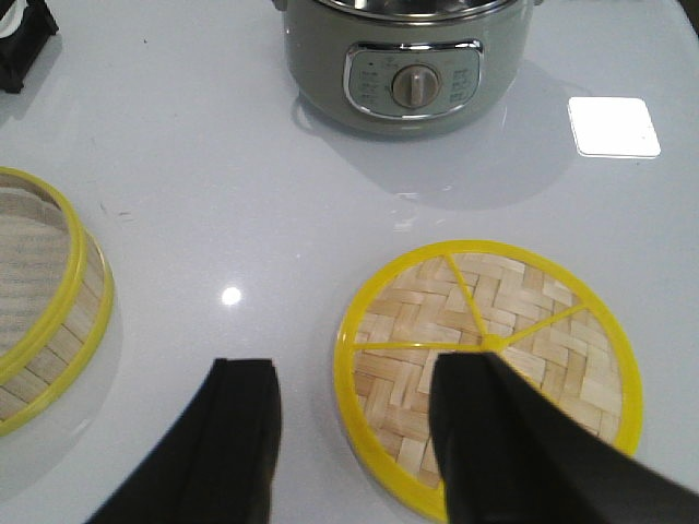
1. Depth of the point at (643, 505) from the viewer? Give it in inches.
Approximately 2.5 in.
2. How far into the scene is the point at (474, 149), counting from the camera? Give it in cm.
Around 54.6 cm.
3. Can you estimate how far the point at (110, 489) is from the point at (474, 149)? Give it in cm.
About 43.1 cm apart.
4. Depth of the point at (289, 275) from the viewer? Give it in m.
The camera is 0.464 m from the point at (289, 275).
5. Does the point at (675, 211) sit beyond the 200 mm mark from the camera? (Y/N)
Y
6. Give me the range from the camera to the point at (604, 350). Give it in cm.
Close to 39.7 cm.
